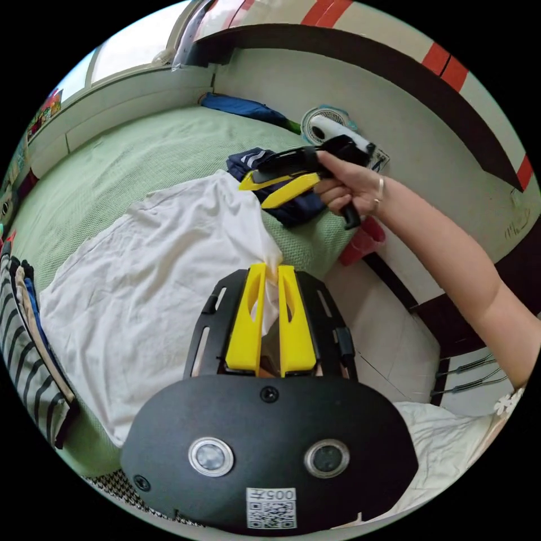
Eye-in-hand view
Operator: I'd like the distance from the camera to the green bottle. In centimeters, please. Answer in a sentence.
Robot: I can't tell, because I don't see any green bottle.
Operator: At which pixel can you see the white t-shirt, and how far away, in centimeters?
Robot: (152, 270), 23.1 centimetres
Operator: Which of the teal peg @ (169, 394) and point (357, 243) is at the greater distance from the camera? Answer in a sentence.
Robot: I can't spot any teal peg.
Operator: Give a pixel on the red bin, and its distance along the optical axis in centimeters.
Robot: (360, 242), 85.6 centimetres
